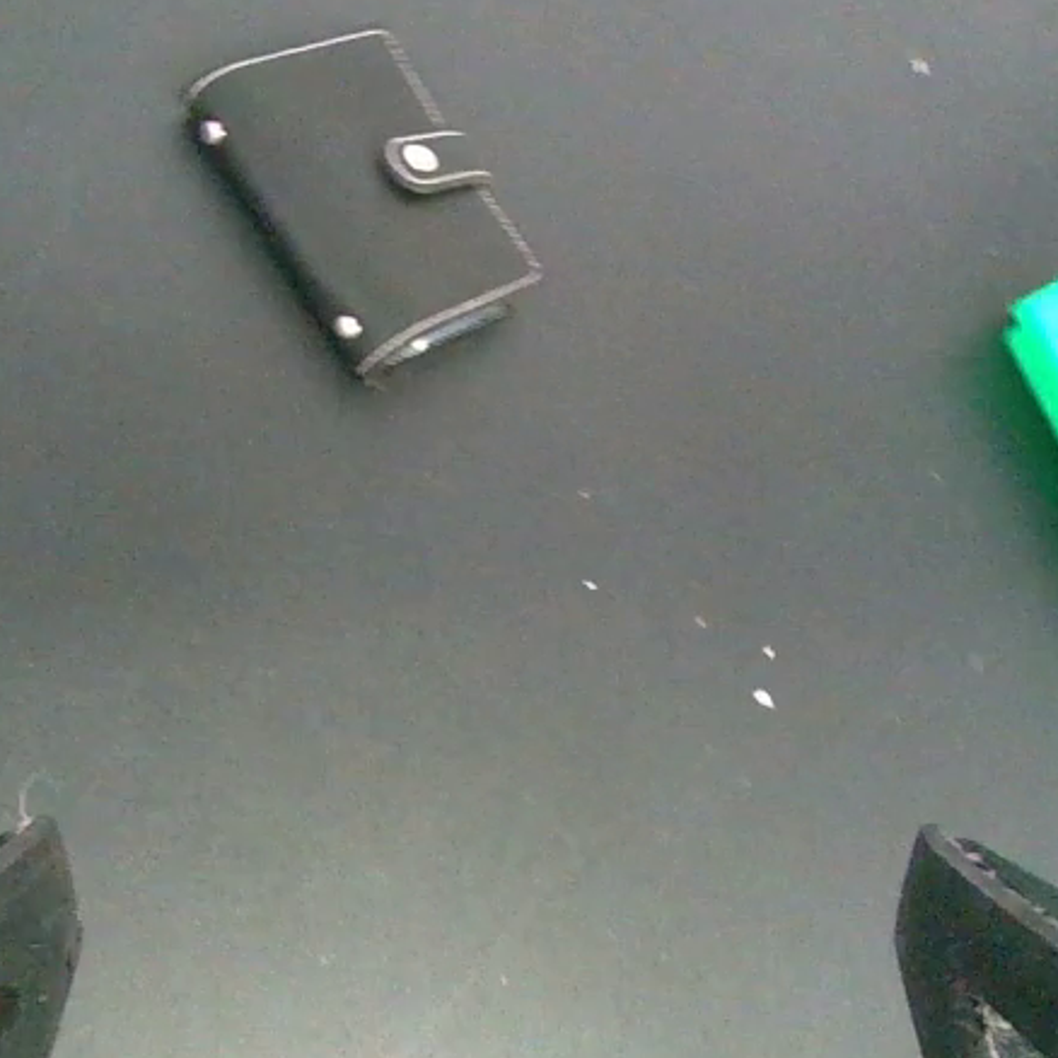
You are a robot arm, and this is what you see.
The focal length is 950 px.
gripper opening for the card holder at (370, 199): 11 centimeters
